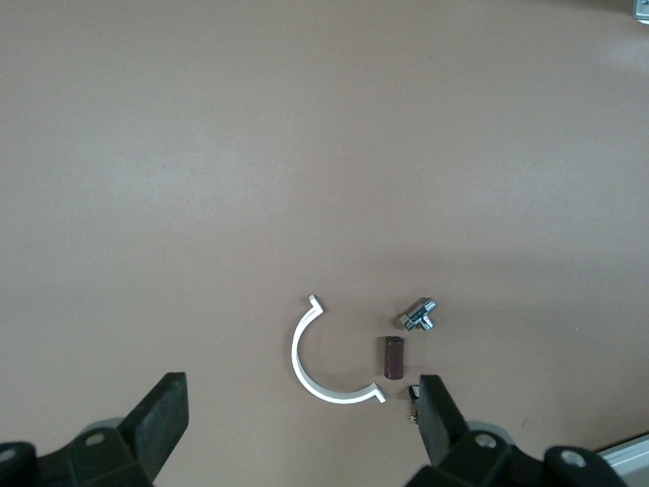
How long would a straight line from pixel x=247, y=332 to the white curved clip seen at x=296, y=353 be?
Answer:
84 millimetres
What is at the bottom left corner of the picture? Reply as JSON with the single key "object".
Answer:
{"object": "black gripper finger"}
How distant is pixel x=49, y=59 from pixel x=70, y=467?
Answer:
670 millimetres
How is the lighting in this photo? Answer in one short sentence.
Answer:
The lighting is soft and fairly even, with faint shadows.
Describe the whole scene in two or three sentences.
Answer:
A few small parts lie on a plain, beige-grey surface, including a white curved piece, a dark brown cylinder and a shiny metal fitting. Two black gripper fingers reach in from the bottom edge. Most of the surface is empty.
